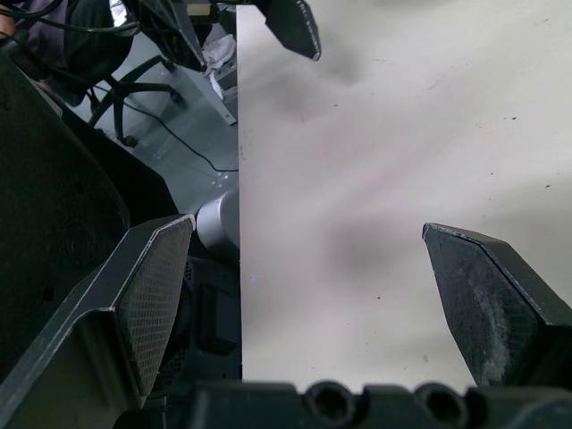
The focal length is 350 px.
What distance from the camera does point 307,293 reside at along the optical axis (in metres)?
0.181

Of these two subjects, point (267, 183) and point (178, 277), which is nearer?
point (178, 277)

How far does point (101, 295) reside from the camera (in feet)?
0.202

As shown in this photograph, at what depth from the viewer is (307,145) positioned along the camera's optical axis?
23.3 cm

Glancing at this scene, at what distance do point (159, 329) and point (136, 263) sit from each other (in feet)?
0.057

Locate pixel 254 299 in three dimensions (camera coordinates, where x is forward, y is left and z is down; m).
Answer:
(0.199, 0.018, 0.049)

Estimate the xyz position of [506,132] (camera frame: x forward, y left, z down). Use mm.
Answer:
(166, -105, -39)

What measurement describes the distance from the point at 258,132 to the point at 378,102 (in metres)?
0.093

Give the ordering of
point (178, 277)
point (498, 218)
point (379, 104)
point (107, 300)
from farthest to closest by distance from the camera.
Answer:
point (379, 104) > point (498, 218) > point (178, 277) > point (107, 300)

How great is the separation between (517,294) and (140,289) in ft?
0.233

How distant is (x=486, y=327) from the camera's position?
0.072 meters

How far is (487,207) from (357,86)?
5.04 inches

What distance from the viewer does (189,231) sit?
0.099m

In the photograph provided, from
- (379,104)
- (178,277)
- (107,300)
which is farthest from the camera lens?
(379,104)

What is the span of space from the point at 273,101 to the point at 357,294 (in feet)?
0.575

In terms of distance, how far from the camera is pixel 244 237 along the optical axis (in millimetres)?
227

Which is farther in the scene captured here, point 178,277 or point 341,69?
point 341,69

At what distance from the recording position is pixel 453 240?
8.7 cm

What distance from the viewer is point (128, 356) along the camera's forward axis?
64mm

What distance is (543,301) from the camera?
2.42 inches

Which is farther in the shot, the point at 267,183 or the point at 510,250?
the point at 267,183

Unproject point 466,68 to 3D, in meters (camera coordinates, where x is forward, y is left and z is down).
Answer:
(0.195, -0.102, -0.082)

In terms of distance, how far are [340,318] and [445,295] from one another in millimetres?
80
